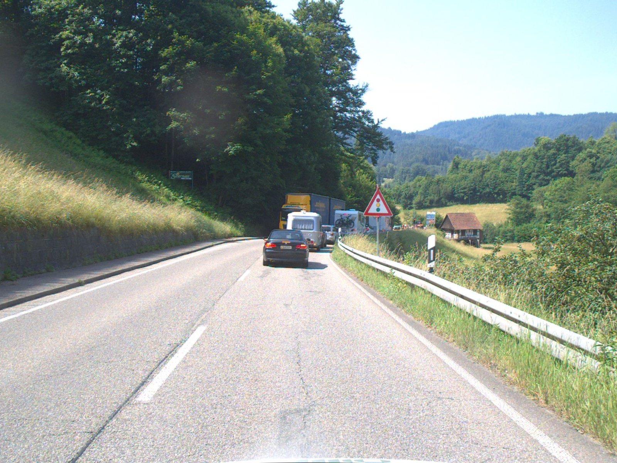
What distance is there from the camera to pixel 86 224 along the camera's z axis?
20956mm

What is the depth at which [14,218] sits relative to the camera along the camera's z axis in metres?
15.5

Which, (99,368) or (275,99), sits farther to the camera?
(275,99)

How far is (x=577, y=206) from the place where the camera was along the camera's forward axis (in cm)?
1226

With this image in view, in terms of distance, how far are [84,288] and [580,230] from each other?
10.9 metres

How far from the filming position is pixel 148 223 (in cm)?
2942

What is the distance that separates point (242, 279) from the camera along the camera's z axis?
17.6 m

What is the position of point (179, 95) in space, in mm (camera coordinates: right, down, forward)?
(-12423, -12457, 59656)

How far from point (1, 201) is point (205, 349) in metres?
9.30

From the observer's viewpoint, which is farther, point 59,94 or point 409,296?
point 59,94

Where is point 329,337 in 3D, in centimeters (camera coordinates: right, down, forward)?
(29, 142, 874)

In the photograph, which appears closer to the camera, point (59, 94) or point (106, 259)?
point (106, 259)

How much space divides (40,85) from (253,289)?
44.2 metres

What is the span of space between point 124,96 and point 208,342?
56233mm

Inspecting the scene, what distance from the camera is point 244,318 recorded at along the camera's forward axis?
10.5m

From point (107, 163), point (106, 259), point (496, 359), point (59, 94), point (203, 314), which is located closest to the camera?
point (496, 359)

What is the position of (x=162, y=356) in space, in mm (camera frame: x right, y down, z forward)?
(-1713, 1397, 7320)

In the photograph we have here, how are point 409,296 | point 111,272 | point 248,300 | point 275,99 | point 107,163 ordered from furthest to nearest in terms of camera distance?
point 275,99
point 107,163
point 111,272
point 248,300
point 409,296

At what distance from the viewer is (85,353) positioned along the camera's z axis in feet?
24.5

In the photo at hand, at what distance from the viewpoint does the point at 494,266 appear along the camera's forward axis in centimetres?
1290

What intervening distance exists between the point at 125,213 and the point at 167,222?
7983 millimetres

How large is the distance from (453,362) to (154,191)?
45838mm

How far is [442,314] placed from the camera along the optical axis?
388 inches
